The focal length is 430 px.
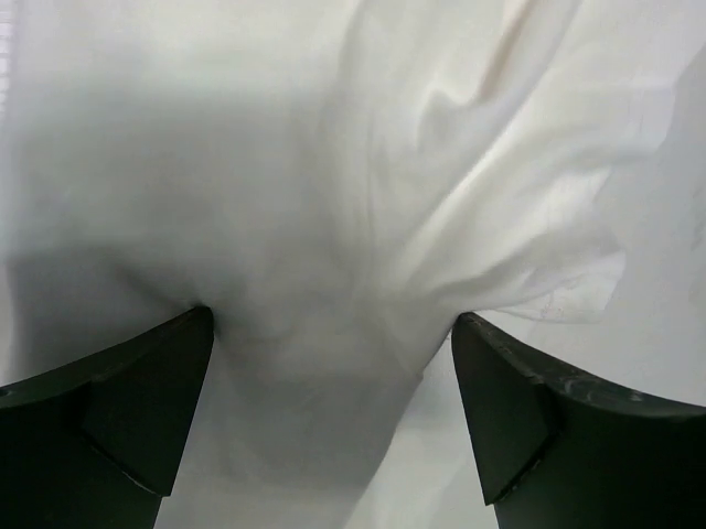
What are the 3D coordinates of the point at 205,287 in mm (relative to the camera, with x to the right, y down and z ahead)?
(-48, 6, 148)

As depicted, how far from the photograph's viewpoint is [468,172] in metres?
0.170

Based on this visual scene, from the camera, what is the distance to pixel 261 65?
0.446ft

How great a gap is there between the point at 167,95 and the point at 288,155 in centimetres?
4.1

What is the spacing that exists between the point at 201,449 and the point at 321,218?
0.100 metres

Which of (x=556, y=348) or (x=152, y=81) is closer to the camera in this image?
(x=152, y=81)

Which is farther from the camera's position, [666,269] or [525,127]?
[666,269]

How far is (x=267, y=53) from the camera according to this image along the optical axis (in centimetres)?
13.5

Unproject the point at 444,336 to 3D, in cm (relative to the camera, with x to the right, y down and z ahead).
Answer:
(4.3, 2.9, 18.7)

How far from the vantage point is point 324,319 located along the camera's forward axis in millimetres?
165

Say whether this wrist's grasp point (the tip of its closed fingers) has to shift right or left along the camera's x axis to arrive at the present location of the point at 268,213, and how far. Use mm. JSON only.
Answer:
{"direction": "left", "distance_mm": 21}

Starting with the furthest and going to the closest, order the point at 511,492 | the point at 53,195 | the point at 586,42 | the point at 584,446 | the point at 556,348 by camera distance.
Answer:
1. the point at 556,348
2. the point at 586,42
3. the point at 53,195
4. the point at 511,492
5. the point at 584,446

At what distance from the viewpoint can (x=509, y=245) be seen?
0.180m

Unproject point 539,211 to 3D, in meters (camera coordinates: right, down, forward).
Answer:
(0.085, -0.025, 0.187)

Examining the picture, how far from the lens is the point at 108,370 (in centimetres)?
8.9

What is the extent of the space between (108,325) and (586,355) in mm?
225

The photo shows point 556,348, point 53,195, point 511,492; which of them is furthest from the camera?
point 556,348

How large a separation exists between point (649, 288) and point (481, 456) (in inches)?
6.89

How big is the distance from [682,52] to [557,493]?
0.698 ft

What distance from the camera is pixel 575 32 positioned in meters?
0.171

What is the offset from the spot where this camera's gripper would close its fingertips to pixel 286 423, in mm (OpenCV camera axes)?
(-18, 46, 26)

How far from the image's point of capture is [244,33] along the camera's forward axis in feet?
0.432

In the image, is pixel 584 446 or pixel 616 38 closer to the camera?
pixel 584 446

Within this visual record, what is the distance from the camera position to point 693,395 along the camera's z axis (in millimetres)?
275

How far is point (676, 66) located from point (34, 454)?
26.4cm

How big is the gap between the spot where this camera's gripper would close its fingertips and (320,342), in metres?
0.022

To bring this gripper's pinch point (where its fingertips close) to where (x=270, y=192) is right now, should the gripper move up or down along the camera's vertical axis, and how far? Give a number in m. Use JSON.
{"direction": "up", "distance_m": 0.043}
